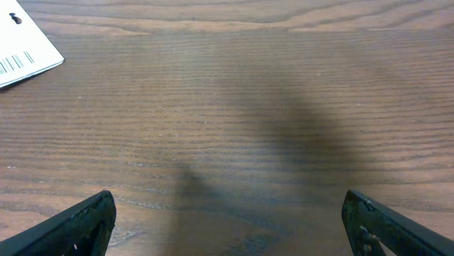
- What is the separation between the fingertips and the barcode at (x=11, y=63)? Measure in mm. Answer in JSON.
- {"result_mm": 245}
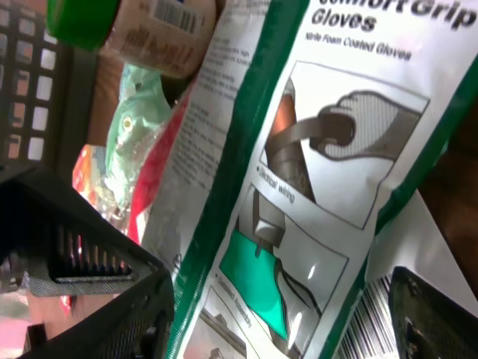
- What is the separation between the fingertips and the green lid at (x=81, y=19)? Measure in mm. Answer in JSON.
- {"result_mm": 172}
